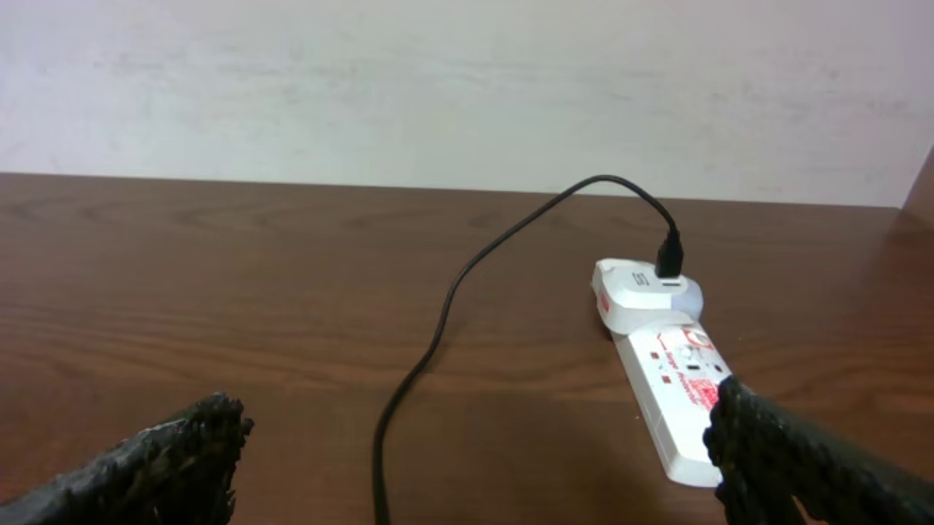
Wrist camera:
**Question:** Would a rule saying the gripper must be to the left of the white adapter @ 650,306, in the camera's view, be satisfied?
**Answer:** yes

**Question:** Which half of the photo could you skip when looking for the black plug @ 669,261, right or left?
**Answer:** left

